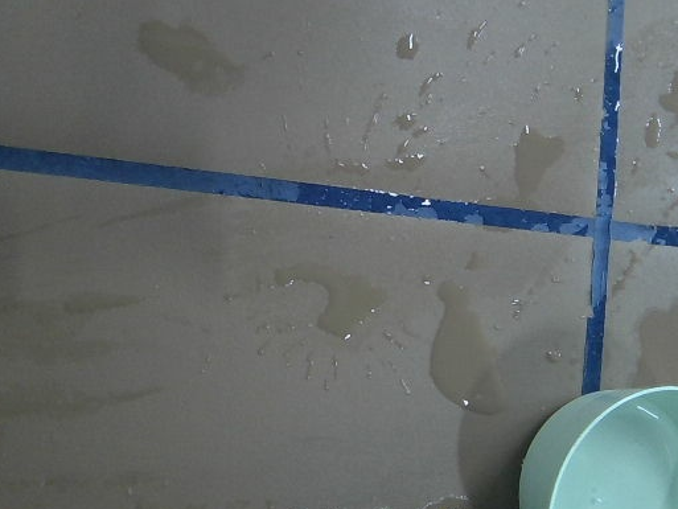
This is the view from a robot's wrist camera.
Operator: i need the depth for the spot at pixel 75,85
Reply in plain English.
Robot: Depth: 261 mm.
Operator: Does the spot at pixel 452,296 appear deeper in the image than the spot at pixel 45,155?
Robot: yes
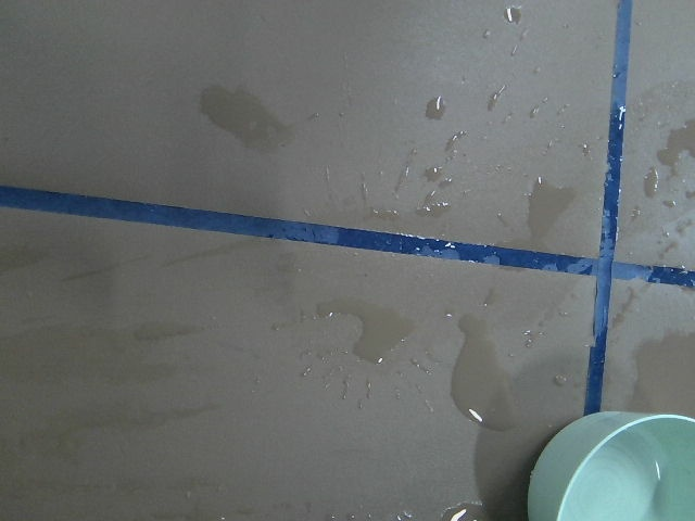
Operator: i need the depth for the spot at pixel 542,18
Reply in plain English.
Robot: Depth: 290 mm.
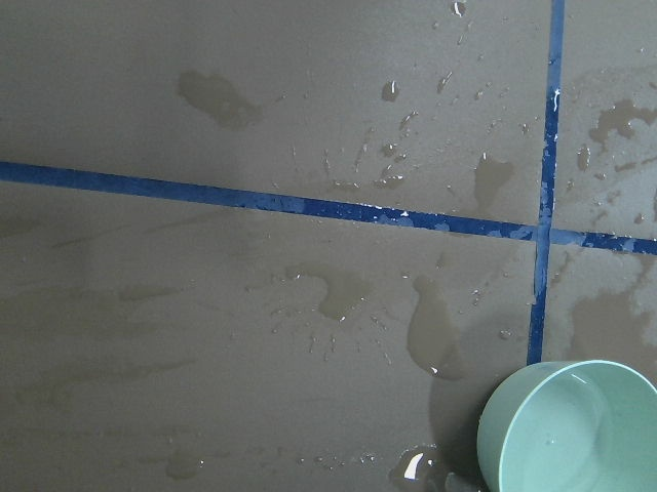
Operator: i need the depth for the spot at pixel 411,148
Reply in plain English.
Robot: Depth: 296 mm.
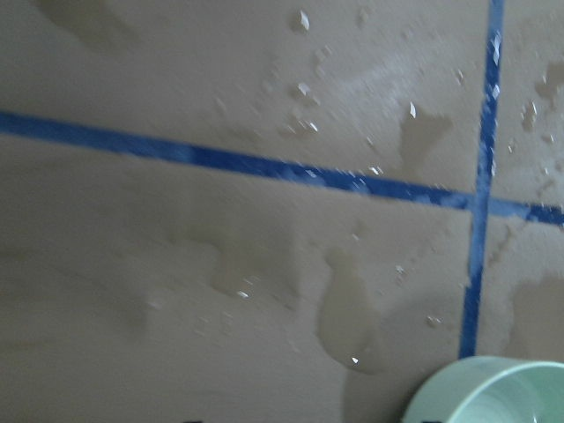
Operator: i need the depth for the spot at pixel 368,140
Reply in plain English.
Robot: Depth: 219 mm.
